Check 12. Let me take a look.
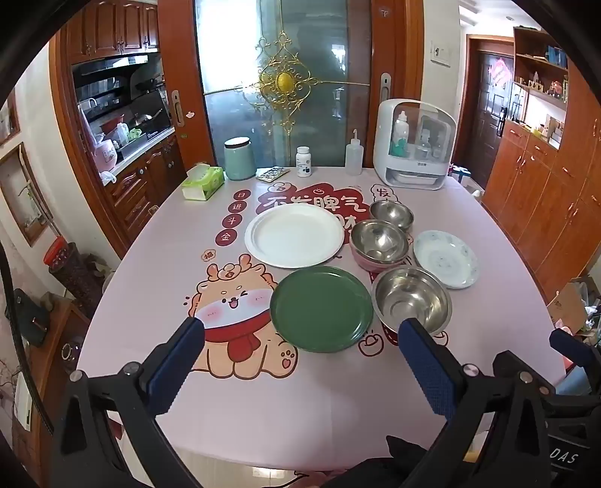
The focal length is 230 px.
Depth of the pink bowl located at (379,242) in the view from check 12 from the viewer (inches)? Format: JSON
{"value_in": 18.1}
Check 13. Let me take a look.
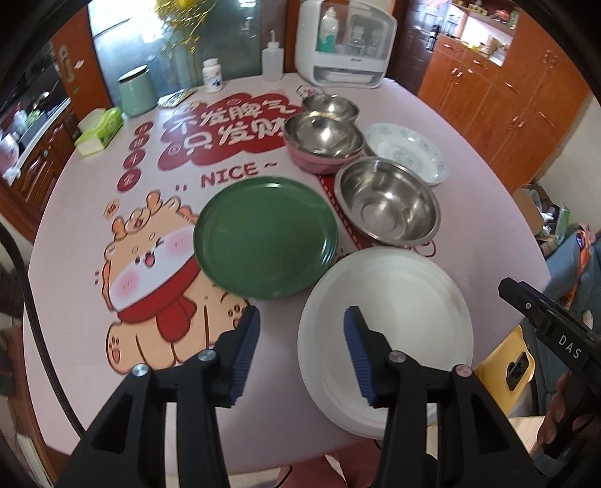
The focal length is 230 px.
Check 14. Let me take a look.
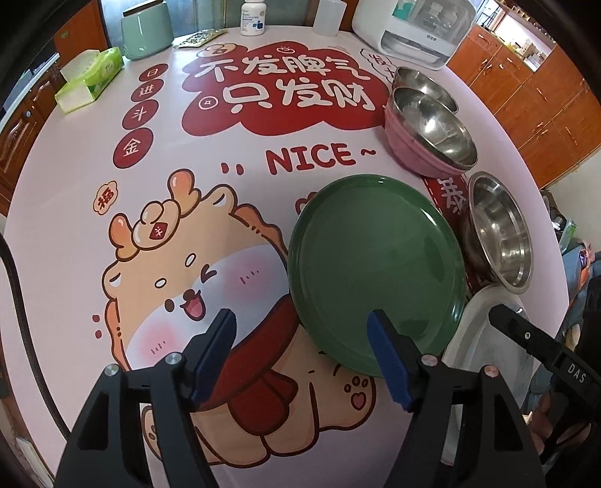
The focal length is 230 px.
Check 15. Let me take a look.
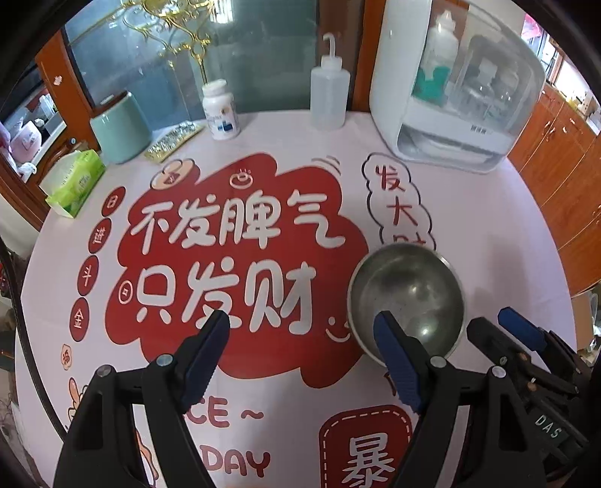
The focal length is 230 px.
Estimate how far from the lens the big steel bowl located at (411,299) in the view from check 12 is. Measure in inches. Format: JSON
{"value_in": 15.8}
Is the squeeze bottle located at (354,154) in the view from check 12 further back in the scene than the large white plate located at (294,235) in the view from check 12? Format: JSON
{"value": true}
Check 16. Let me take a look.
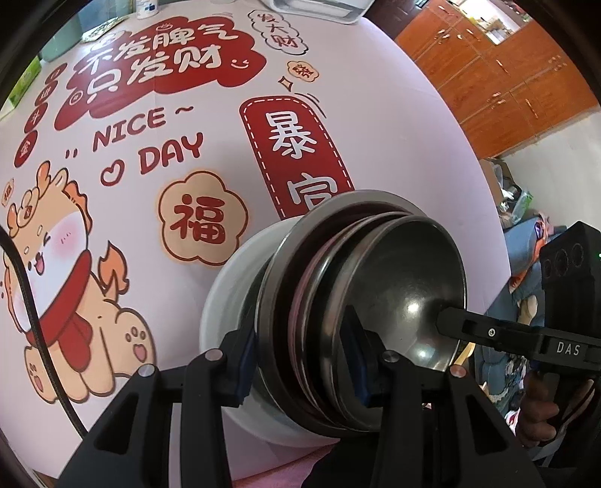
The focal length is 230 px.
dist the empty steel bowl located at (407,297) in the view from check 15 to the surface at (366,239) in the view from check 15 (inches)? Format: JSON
{"value_in": 3.5}
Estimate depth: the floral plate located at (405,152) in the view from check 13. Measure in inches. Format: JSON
{"value_in": 15.6}
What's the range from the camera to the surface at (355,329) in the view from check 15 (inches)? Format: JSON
{"value_in": 6.2}
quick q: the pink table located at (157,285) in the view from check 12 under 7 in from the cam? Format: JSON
{"value": false}
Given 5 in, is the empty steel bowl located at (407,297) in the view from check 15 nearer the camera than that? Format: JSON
{"value": false}
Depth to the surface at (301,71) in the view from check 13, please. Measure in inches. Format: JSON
{"value_in": 20.6}
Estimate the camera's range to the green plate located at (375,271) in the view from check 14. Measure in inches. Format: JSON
{"value_in": 7.4}
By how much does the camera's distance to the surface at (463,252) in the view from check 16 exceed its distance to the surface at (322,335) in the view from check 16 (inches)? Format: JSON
{"value_in": 8.6}
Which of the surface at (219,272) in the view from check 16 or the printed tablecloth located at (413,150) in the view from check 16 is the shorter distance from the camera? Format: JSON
{"value": "surface at (219,272) in the view from check 16"}
